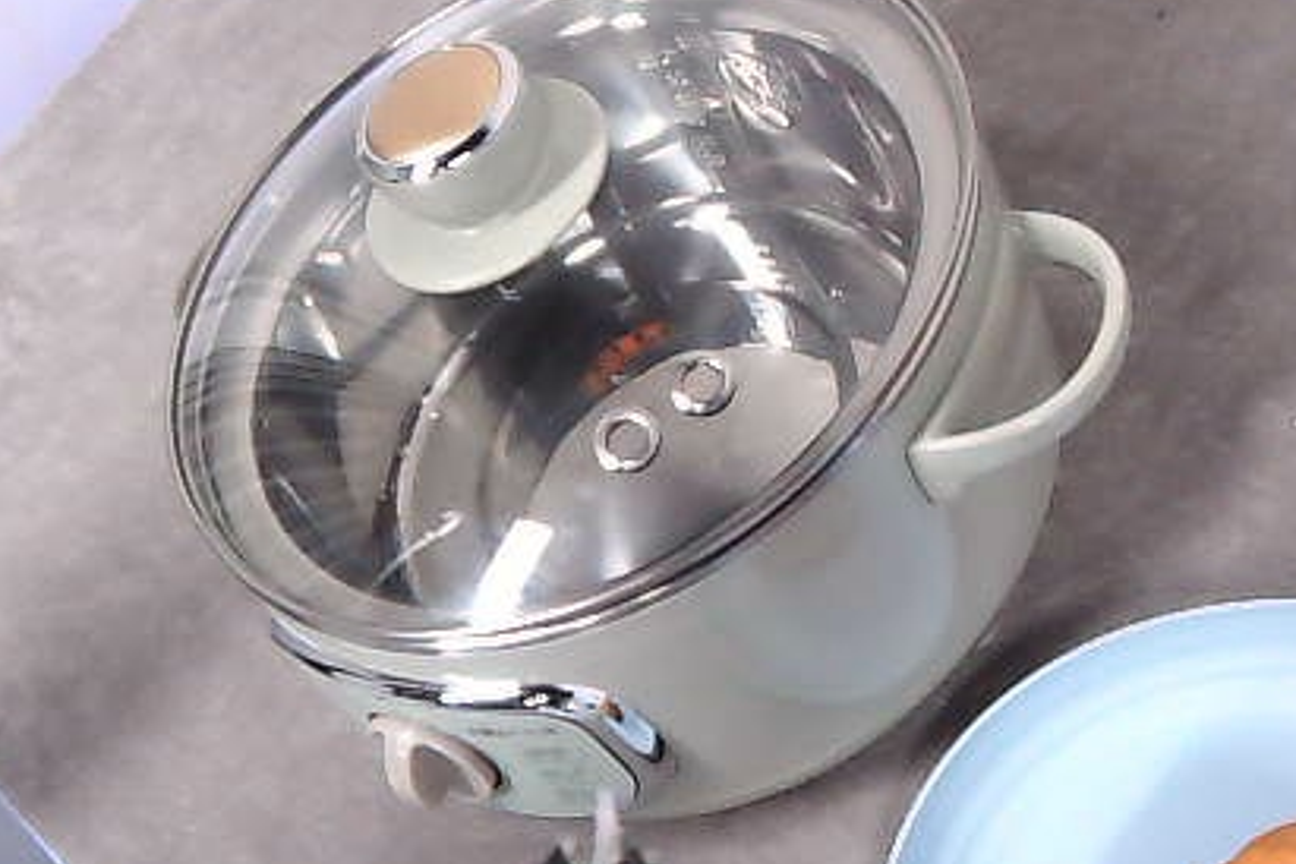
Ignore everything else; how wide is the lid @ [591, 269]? 0.232 meters.
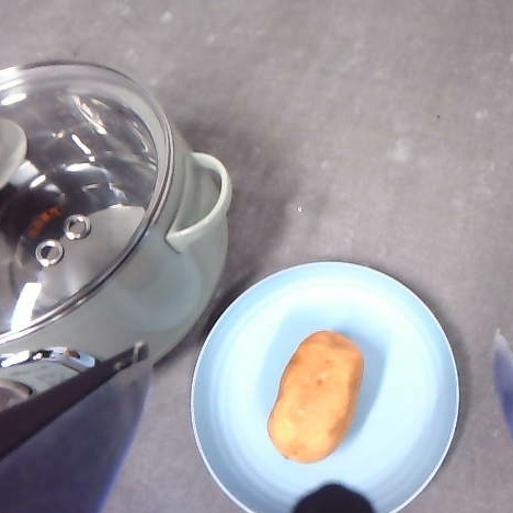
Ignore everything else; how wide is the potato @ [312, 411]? 0.054 meters.
